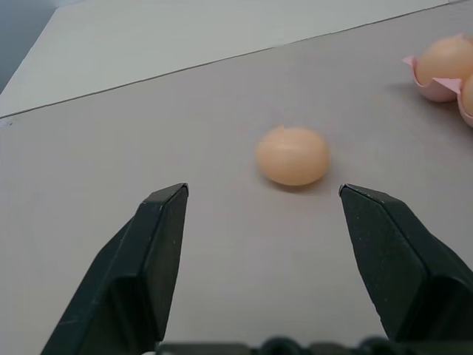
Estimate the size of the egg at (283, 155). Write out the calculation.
True size ≈ 4.7 cm
Opposite edges: (256, 154), (329, 158)
Size in pixels = sqrt((329 - 256)^2 + (158 - 154)^2) = 73 px
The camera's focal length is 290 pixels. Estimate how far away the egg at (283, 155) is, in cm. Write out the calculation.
Distance from the camera = focal length * true size / size in pixels = 290 * 4.7 / 73 = 18.7 cm
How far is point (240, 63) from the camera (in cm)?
31.6
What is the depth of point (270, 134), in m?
0.196
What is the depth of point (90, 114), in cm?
30.1
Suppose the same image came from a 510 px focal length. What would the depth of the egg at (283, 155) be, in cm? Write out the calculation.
Distance from the camera = focal length * true size / size in pixels = 510 * 4.7 / 73 = 32.8 cm
